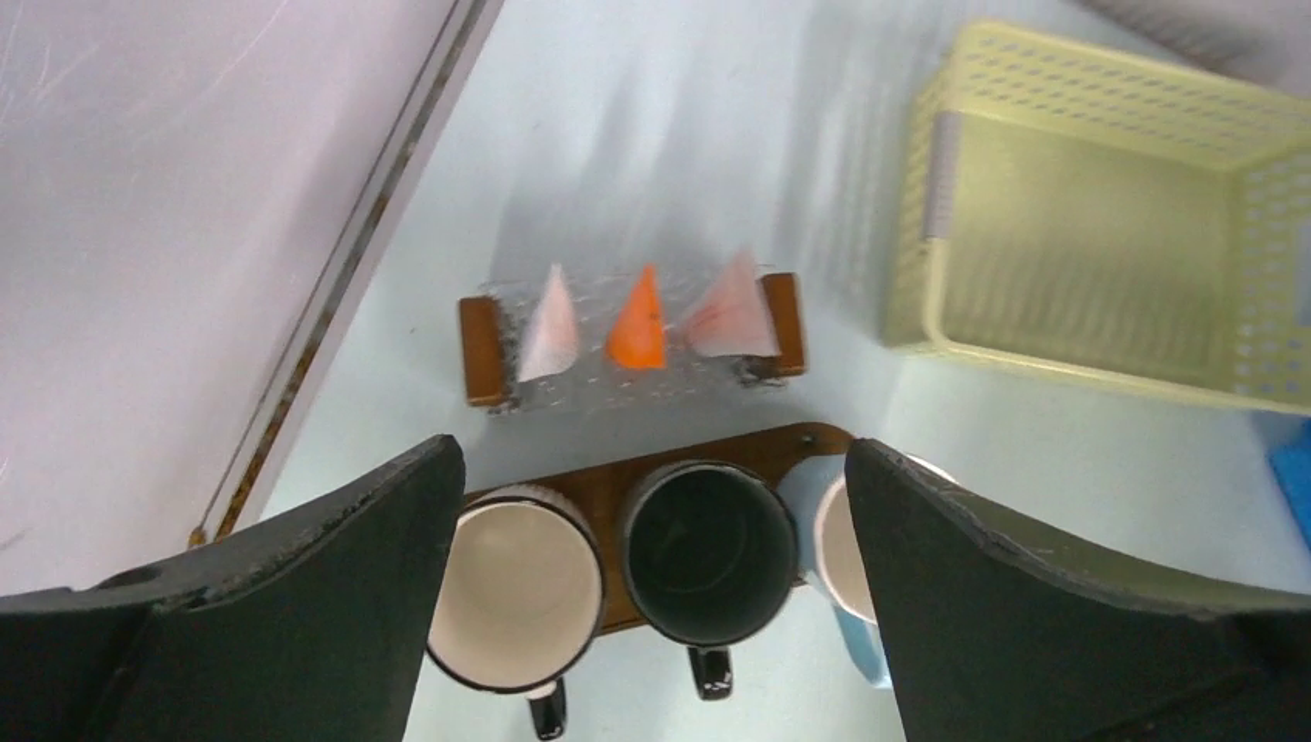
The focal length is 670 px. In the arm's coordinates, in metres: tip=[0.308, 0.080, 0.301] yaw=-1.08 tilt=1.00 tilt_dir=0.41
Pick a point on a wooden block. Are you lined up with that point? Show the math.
Wooden block: pixel (480, 313)
Where the gripper would land if it went straight down: (606, 455)
Offset right in the image ~ -0.071 m
Offset up in the image ~ 0.077 m
Image right, in the arm's axes = (cos(yaw), sin(yaw)) = (cos(-1.08), sin(-1.08)) = (0.471, -0.882)
Image up, in the arm's axes = (-sin(yaw), cos(yaw)) = (0.882, 0.471)
Move = offset right * image right + offset up * image up = -0.071 * (0.471, -0.882) + 0.077 * (0.882, 0.471) = (0.034, 0.099) m
Goal = tip + move = (0.308, 0.080) + (0.034, 0.099) = (0.342, 0.179) m
Length of the move = sqrt(0.034**2 + 0.099**2) = 0.105 m
Lined up (within 0.02 m)? 0.105 >= 0.02, so no
